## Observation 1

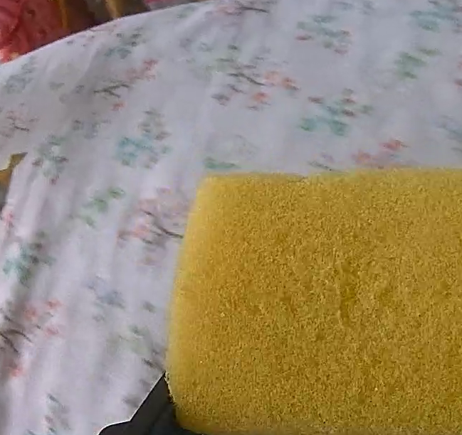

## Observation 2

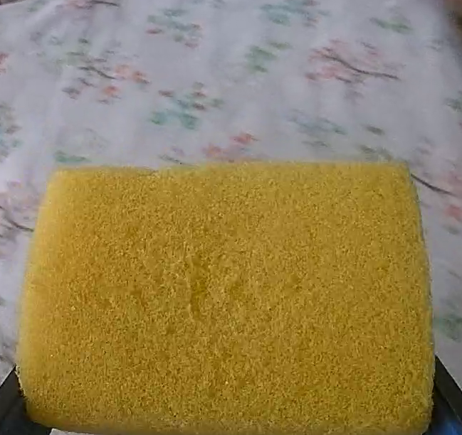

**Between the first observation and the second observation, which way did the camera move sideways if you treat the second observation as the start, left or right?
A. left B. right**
A

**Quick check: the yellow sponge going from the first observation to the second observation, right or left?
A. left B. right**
A

